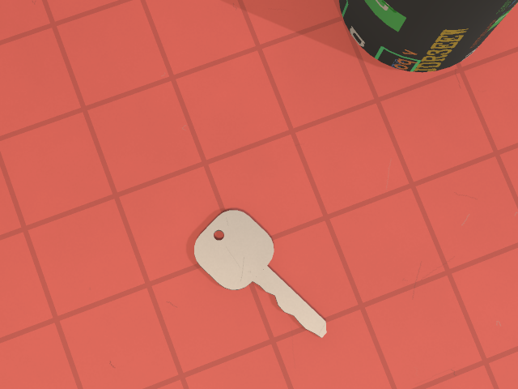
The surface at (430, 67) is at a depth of 0.36m.
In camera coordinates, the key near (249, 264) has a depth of 0.35m.
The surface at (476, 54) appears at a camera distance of 0.38m.
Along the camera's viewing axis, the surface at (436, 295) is 0.36m out.
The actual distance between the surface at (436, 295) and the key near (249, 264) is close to 0.07m.
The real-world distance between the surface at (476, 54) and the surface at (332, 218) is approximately 0.09m.
